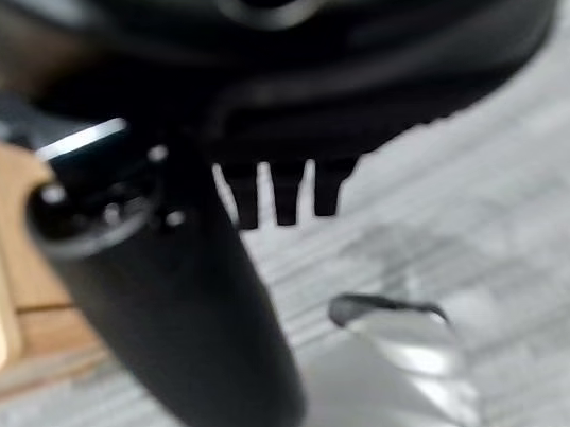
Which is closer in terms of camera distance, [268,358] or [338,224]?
[268,358]

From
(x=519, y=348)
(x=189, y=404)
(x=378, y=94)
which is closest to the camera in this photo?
(x=378, y=94)

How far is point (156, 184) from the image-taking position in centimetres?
5.9

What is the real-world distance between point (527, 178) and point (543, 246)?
0.396 feet

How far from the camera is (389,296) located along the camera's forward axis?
1.972 feet

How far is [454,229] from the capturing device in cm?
58.4

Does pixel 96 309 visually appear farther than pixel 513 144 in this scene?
No

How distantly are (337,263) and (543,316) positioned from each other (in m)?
0.353

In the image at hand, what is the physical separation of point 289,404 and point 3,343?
0.252 meters

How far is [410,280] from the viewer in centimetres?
59.4

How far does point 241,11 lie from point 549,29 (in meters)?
0.059

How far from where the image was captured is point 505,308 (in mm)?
552

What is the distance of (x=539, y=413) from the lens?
1.719 ft

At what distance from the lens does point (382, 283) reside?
23.84 inches

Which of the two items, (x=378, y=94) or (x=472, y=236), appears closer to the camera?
(x=378, y=94)

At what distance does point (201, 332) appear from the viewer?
0.072 metres

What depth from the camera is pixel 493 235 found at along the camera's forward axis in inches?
22.38

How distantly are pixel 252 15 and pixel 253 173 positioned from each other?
5.8 cm

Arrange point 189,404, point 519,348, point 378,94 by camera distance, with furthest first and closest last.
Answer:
point 519,348 → point 189,404 → point 378,94

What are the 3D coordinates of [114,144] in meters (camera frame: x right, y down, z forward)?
(-0.030, -0.012, 0.057)

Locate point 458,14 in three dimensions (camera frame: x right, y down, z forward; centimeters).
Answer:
(2.5, -2.9, 4.7)

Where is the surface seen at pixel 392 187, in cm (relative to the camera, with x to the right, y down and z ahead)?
(20.6, -5.1, 61.7)

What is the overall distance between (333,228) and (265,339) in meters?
0.555
